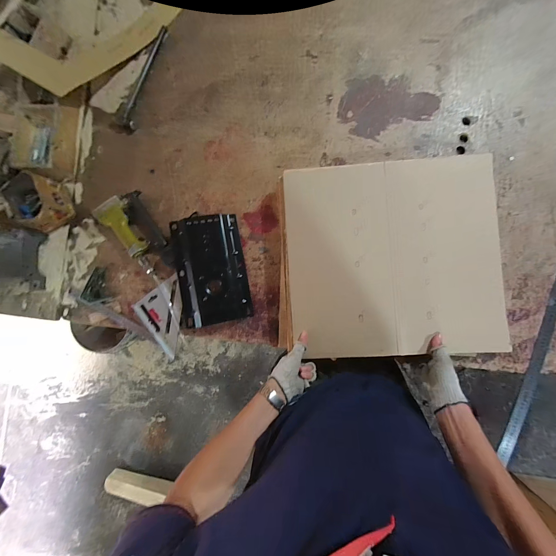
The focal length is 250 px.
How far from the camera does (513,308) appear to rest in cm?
58.8

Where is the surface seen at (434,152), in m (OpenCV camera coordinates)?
(0.394, -0.315, 0.618)

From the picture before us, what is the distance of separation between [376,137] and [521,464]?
1.677 m

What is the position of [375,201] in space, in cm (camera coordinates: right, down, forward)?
(22.3, -17.4, 55.9)

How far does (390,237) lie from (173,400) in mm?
1421

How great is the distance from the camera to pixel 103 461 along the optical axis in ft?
4.539

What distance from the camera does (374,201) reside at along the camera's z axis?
55.9cm

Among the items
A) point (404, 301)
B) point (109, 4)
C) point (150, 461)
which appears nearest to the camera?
point (404, 301)

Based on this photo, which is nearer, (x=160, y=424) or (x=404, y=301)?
(x=404, y=301)

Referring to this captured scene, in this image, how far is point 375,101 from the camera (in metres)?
0.632

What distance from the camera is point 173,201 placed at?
659mm

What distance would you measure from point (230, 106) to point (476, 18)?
2.159ft

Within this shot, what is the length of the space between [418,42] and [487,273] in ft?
1.984

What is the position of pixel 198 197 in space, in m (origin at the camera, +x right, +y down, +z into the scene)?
(-0.212, -0.214, 0.657)

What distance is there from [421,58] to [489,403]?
1.474m

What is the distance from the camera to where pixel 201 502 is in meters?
0.373

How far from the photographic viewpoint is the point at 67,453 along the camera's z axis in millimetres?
1409

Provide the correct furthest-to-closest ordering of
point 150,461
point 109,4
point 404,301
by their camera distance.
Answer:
point 150,461, point 109,4, point 404,301

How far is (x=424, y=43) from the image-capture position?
0.624m

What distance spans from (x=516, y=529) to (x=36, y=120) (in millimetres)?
1225

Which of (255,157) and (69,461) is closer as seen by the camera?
(255,157)

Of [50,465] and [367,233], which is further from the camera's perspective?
[50,465]

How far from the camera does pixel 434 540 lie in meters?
0.194
